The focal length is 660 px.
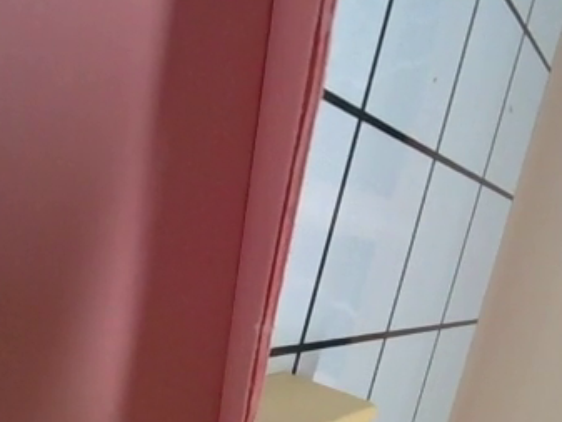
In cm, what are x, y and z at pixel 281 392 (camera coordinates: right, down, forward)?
(0.0, 6.6, 23.8)

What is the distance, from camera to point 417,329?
40.9 cm

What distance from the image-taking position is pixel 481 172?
440mm

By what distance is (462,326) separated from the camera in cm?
49.8

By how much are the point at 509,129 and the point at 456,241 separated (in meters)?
0.096

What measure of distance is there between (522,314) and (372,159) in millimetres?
323

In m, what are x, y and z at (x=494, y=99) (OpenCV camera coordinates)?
(0.130, -0.068, 0.425)

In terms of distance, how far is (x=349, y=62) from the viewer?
0.840 feet

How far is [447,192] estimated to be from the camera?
39.4cm

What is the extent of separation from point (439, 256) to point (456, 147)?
6.7 centimetres

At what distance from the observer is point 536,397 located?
0.544 metres

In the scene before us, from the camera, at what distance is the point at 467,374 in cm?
55.6

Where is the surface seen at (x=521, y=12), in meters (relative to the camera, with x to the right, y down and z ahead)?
(0.146, -0.121, 0.430)

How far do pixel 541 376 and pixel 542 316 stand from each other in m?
0.048

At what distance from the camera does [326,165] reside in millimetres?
259

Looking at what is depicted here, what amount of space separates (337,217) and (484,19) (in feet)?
0.542

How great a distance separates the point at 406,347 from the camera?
1.310 feet
